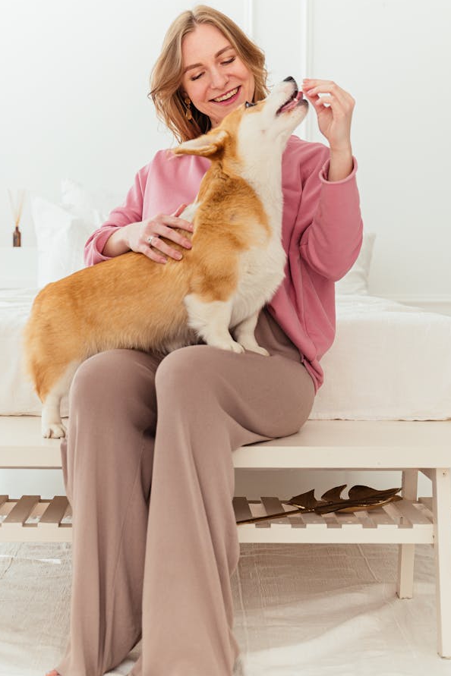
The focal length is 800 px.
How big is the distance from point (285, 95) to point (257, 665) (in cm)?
101

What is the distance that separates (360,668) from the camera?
1394 millimetres

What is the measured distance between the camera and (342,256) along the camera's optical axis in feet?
5.03

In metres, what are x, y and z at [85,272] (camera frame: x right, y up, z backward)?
(-0.27, 0.13, -1.56)

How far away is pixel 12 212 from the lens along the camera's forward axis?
3.67 metres

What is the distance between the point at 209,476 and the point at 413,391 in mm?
668

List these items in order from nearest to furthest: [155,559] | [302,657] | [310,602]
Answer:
[155,559] → [302,657] → [310,602]

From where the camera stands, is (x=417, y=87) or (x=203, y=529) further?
(x=417, y=87)

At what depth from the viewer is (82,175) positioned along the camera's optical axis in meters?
3.70

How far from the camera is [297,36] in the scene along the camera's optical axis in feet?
12.1

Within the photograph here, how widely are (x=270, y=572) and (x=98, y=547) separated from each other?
0.79m

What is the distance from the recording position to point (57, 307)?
152 centimetres

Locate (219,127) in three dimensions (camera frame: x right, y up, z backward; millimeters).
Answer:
(-11, 406, -1543)

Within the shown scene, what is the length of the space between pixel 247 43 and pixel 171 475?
1.05 meters

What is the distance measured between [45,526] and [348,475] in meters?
1.39

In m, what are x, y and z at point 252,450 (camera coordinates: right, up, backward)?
(0.05, -0.20, -1.41)

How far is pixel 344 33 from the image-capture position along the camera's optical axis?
12.1 ft

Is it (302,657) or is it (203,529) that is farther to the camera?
(302,657)

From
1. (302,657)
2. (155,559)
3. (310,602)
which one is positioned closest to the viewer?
(155,559)

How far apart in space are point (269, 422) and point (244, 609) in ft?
1.65

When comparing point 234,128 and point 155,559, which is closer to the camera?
point 155,559

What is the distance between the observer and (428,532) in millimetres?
1487

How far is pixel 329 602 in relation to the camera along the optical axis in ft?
5.64
